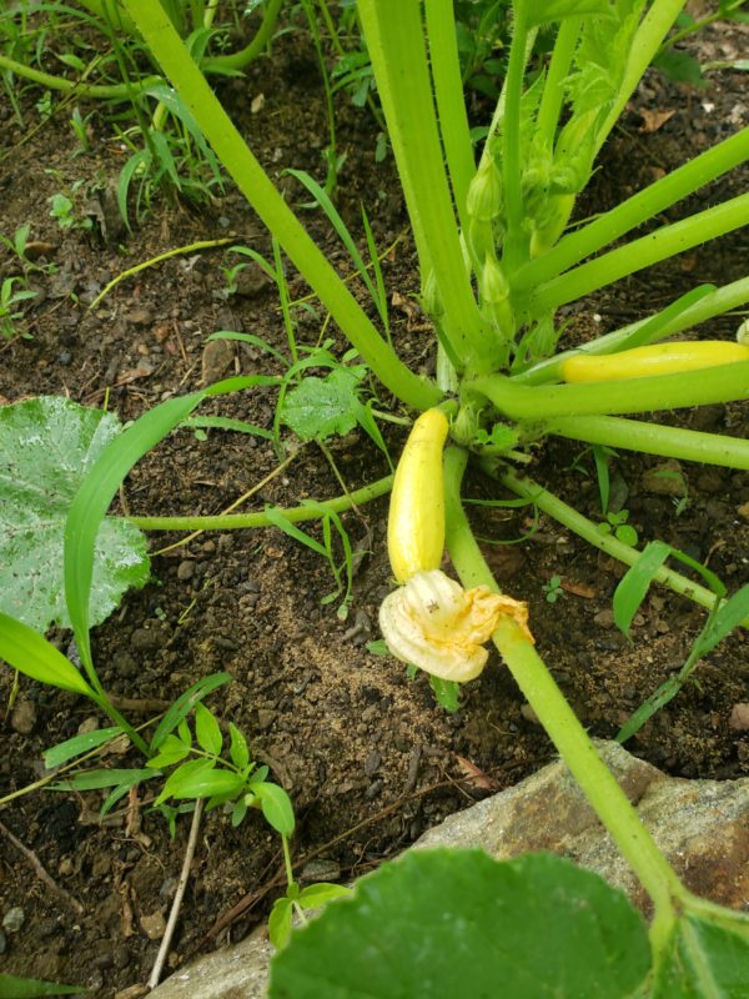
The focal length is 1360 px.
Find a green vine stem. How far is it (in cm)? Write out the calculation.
Position in the image: (564, 721)
Endpoints: (445, 458), (669, 934)
Size in pixels = sqrt((669 - 445)^2 + (934 - 458)^2) = 526 px
Actual size: about 26.2 cm
Depth = focal length * actual size / size in pixels = 1360 * 26.2 / 526 = 67.7 cm
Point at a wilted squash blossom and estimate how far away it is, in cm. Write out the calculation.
Position in the image: (445, 624)
Endpoints: (380, 622), (527, 627)
Size in pixels = sqrt((527 - 380)^2 + (627 - 622)^2) = 147 px
Actual size: about 7.8 cm
Depth = focal length * actual size / size in pixels = 1360 * 7.8 / 147 = 72.2 cm
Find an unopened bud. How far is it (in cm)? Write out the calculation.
Position in the image: (484, 192)
Endpoints: (481, 221), (489, 156)
Size in pixels = sqrt((489 - 481)^2 + (221 - 156)^2) = 65 px
Actual size: about 3.7 cm
Depth = focal length * actual size / size in pixels = 1360 * 3.7 / 65 = 77.4 cm
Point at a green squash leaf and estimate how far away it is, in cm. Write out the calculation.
Position in the image: (323, 405)
Endpoints: (288, 426), (361, 376)
Size in pixels = sqrt((361 - 288)^2 + (426 - 376)^2) = 88 px
Actual size: about 5.5 cm
Depth = focal length * actual size / size in pixels = 1360 * 5.5 / 88 = 85.0 cm
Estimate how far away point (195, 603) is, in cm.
90.1
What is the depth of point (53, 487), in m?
0.845
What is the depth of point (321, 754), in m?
0.845
